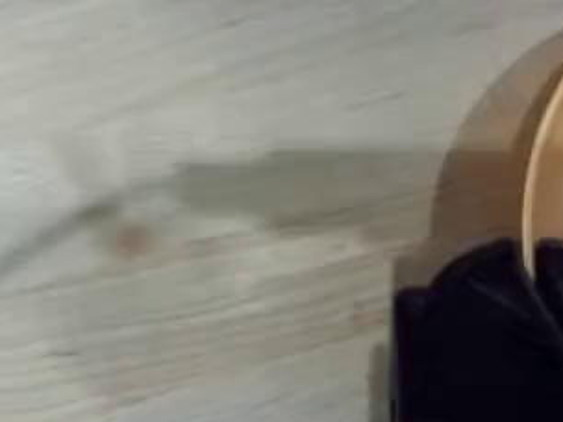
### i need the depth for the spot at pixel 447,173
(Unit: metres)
0.229 m

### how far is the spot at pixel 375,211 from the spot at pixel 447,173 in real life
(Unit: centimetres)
2.9 cm

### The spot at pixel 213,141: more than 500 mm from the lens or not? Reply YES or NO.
NO

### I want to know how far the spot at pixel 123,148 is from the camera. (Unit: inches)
9.3 in

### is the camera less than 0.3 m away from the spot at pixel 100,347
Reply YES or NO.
YES

